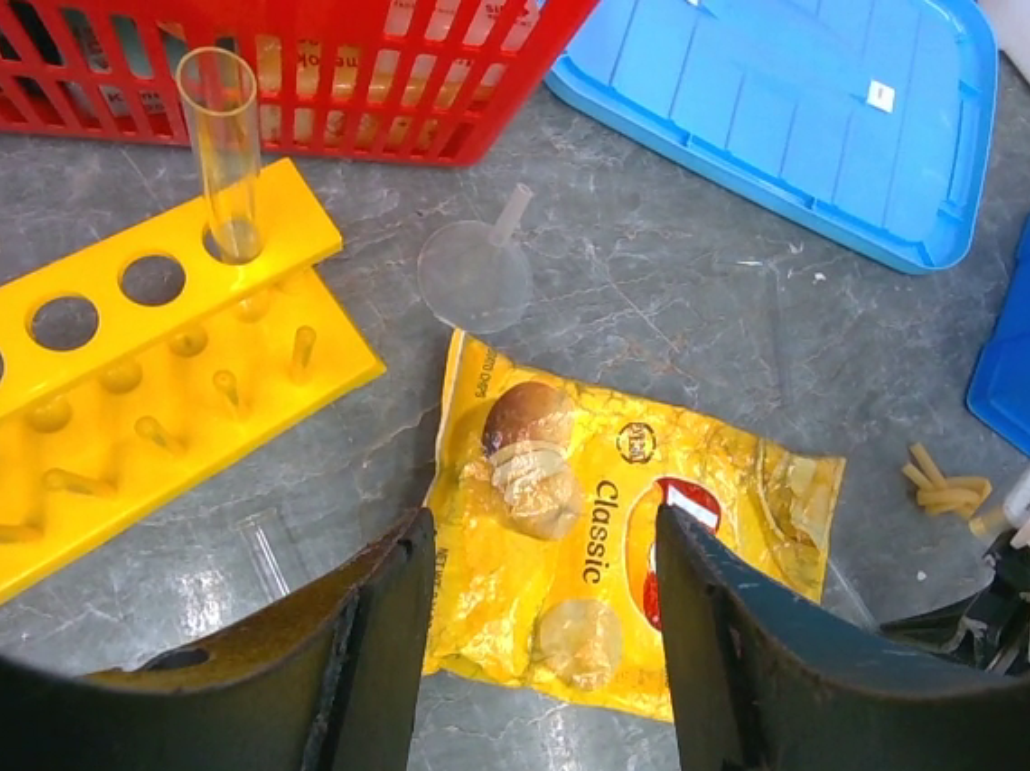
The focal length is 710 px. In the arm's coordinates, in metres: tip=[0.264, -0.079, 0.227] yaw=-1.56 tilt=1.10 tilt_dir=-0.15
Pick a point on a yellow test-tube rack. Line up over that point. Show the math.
Yellow test-tube rack: pixel (127, 343)
Spot straight below the gripper: (415, 561)
Gap right in the image ≈ -0.114 m
Gap up in the image ≈ 0.070 m
Image right, in the arm's axes = (cos(yaw), sin(yaw)) = (cos(-1.56), sin(-1.56)) = (0.011, -1.000)
Image up, in the arm's axes = (-sin(yaw), cos(yaw)) = (1.000, 0.011)
Move = gap right · image right + gap up · image up = -0.114 · (0.011, -1.000) + 0.070 · (1.000, 0.011) = (0.069, 0.115) m
Target = tip + move = (0.264, -0.079) + (0.069, 0.115) = (0.333, 0.036) m
Length of the move = √(0.069² + 0.115²) = 0.134 m
Lined up before the move (within 0.02 m)? 0.134 ≥ 0.02, so no
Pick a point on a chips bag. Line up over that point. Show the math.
Chips bag: pixel (615, 542)
Spot straight below the gripper: (415, 561)
Gap right in the image ≈ 0.097 m
Gap up in the image ≈ 0.010 m
Image right, in the arm's axes = (cos(yaw), sin(yaw)) = (cos(-1.56), sin(-1.56)) = (0.011, -1.000)
Image up, in the arm's axes = (-sin(yaw), cos(yaw)) = (1.000, 0.011)
Move = gap right · image right + gap up · image up = 0.097 · (0.011, -1.000) + 0.010 · (1.000, 0.011) = (0.011, -0.097) m
Target = tip + move = (0.264, -0.079) + (0.011, -0.097) = (0.275, -0.176) m
Length of the move = √(0.011² + (-0.097)²) = 0.098 m
Lined up before the move (within 0.02 m)? 0.098 ≥ 0.02, so no
